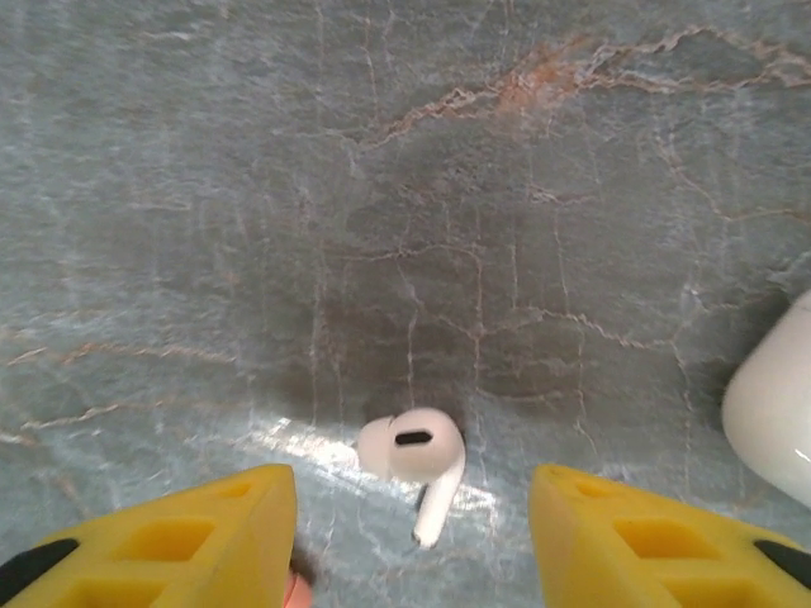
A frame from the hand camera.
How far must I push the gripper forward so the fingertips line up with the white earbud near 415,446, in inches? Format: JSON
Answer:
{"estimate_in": 0.3}
